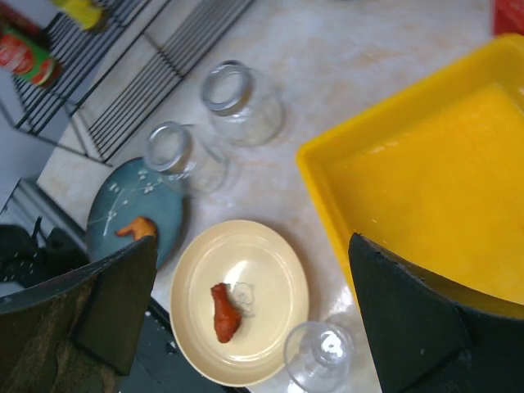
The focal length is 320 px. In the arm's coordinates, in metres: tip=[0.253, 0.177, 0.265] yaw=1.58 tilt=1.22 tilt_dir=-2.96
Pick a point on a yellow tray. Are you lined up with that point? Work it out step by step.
Yellow tray: pixel (421, 173)
Where the gripper would land if it went straight down: (351, 277)
Offset right in the picture ≈ 0.089 m
Offset up in the picture ≈ 0.111 m
Picture right, in the arm's axes = (cos(yaw), sin(yaw)) = (cos(1.58), sin(1.58)) = (-0.009, 1.000)
Picture up, in the arm's axes = (-sin(yaw), cos(yaw)) = (-1.000, -0.009)
Move = offset right * picture right + offset up * picture up = 0.089 * (-0.009, 1.000) + 0.111 * (-1.000, -0.009) = (-0.112, 0.088) m
Target = tip + move = (0.253, 0.177) + (-0.112, 0.088) = (0.141, 0.265) m
Distance to move = sqrt((-0.112)^2 + 0.088^2) = 0.142 m
Lined up (within 0.02 m)? 0.142 >= 0.02, so no
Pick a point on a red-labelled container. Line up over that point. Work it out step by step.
Red-labelled container: pixel (510, 14)
Where the gripper would land if it went straight down: (351, 277)
Offset right in the picture ≈ 0.184 m
Offset up in the picture ≈ 0.239 m
Picture right, in the arm's axes = (cos(yaw), sin(yaw)) = (cos(1.58), sin(1.58)) = (-0.009, 1.000)
Picture up, in the arm's axes = (-sin(yaw), cos(yaw)) = (-1.000, -0.009)
Move = offset right * picture right + offset up * picture up = 0.184 * (-0.009, 1.000) + 0.239 * (-1.000, -0.009) = (-0.241, 0.182) m
Target = tip + move = (0.253, 0.177) + (-0.241, 0.182) = (0.012, 0.359) m
Distance to move = sqrt((-0.241)^2 + 0.182^2) = 0.302 m
Lined up to begin with (within 0.02 m)? 0.302 >= 0.02, so no
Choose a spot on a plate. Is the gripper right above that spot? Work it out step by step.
Plate: pixel (242, 254)
Where the gripper would land if it went straight down: (351, 277)
Offset right in the picture ≈ -0.140 m
Offset up in the picture ≈ 0.033 m
Picture right, in the arm's axes = (cos(yaw), sin(yaw)) = (cos(1.58), sin(1.58)) = (-0.009, 1.000)
Picture up, in the arm's axes = (-sin(yaw), cos(yaw)) = (-1.000, -0.009)
Move = offset right * picture right + offset up * picture up = -0.140 * (-0.009, 1.000) + 0.033 * (-1.000, -0.009) = (-0.032, -0.140) m
Target = tip + move = (0.253, 0.177) + (-0.032, -0.140) = (0.221, 0.037) m
Distance to move = sqrt((-0.032)^2 + (-0.140)^2) = 0.144 m
Lined up (within 0.02 m)? 0.144 >= 0.02, so no
